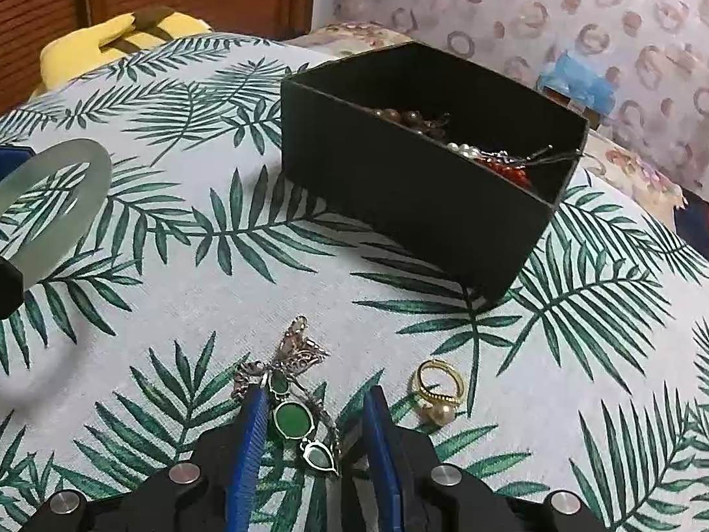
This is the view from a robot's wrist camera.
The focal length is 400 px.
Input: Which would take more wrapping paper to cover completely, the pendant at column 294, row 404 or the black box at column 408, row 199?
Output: The black box
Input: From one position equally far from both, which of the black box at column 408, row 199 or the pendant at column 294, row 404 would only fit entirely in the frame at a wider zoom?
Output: The black box
